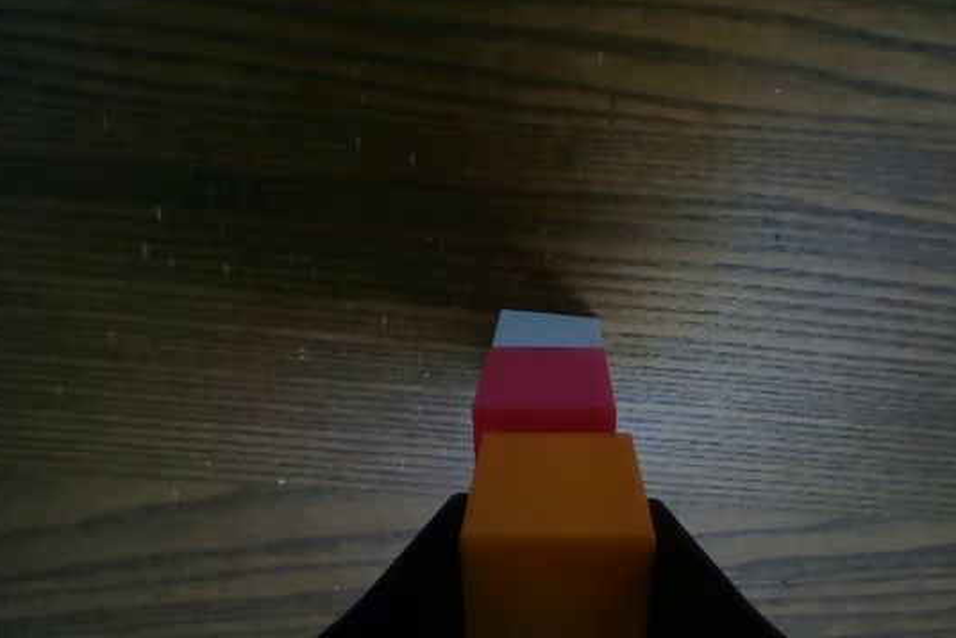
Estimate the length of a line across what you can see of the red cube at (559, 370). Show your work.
True size ≈ 2.6 cm
Endpoints: (481, 379), (607, 366)
Size in the image = sqrt((607 - 481)^2 + (379 - 366)^2) = 127 px
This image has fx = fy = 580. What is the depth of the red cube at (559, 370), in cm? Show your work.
Distance from the camera = focal length * true size / size in the image = 580 * 2.6 / 127 = 11.9 cm
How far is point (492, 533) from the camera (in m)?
0.08
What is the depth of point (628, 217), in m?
0.14
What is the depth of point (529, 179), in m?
0.14
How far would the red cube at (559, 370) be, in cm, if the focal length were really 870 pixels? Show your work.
Distance from the camera = focal length * true size / size in the image = 870 * 2.6 / 127 = 17.8 cm
